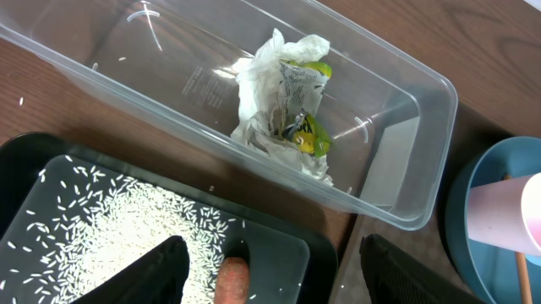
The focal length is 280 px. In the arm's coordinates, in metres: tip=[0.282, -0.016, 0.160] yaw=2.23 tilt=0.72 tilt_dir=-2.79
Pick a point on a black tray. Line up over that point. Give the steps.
Black tray: at (27, 152)
Where the gripper would land: (224, 227)
Error right in the image: about -0.155 m
Error up in the image: about 0.057 m
Image right, in the arm's axes = (cos(yaw), sin(yaw)) = (cos(2.23), sin(2.23)) = (-0.612, 0.790)
Image up, in the arm's axes = (-sin(yaw), cos(yaw)) = (-0.790, -0.612)
Move = error right * image right + error up * image up = -0.155 * (-0.612, 0.790) + 0.057 * (-0.790, -0.612) = (0.050, -0.157) m
New position = tip + move = (0.282, -0.016) + (0.050, -0.157) = (0.332, -0.173) m
Distance to move = sqrt(0.050^2 + (-0.157)^2) = 0.165 m
Lined up before moving (within 0.02 m)? 0.165 >= 0.02, so no
